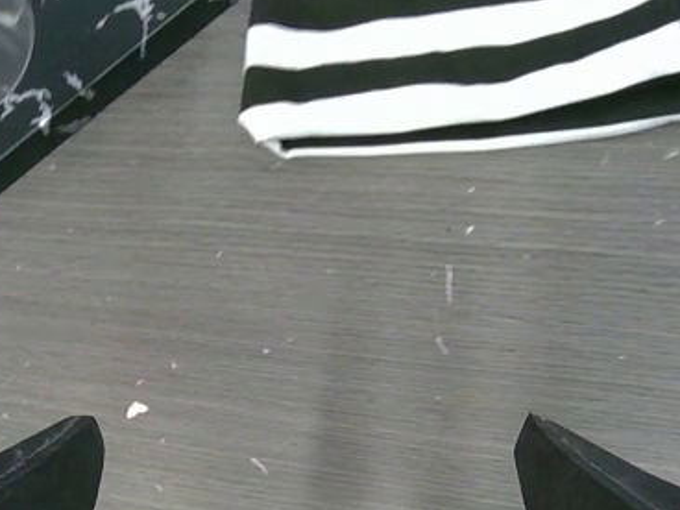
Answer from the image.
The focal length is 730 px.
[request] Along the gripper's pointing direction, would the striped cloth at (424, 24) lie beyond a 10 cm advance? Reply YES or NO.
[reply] YES.
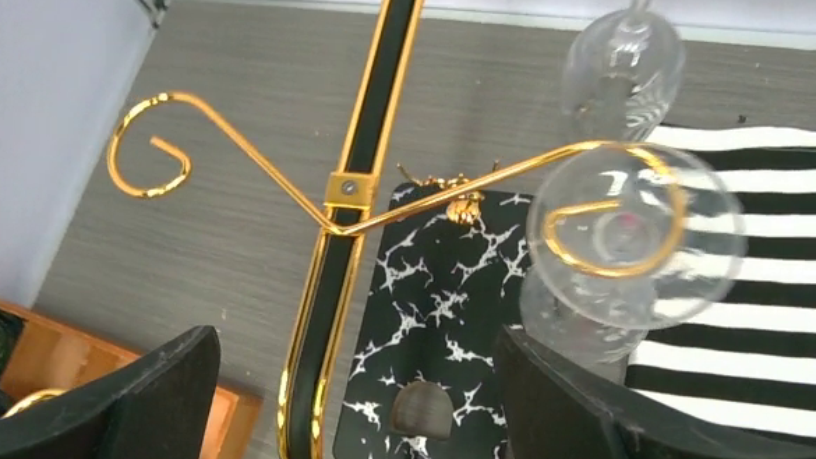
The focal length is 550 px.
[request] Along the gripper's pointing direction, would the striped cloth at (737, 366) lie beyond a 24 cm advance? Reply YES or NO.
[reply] NO.
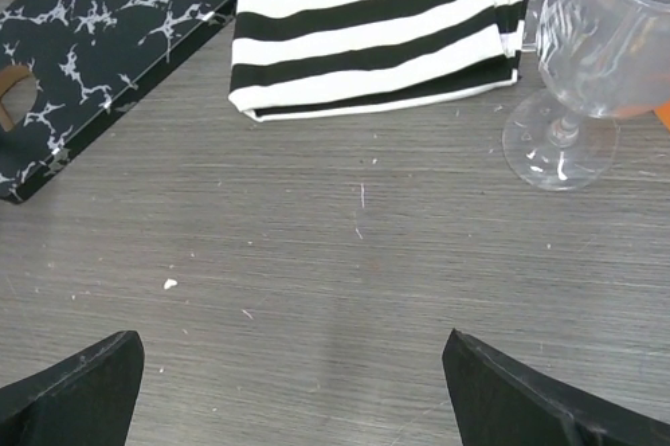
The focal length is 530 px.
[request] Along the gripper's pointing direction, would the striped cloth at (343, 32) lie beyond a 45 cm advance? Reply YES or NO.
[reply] NO.
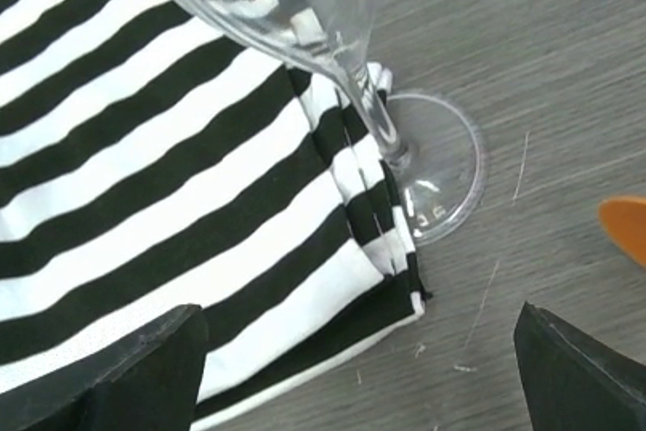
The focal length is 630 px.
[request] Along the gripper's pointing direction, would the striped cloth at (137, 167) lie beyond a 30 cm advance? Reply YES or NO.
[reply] NO.
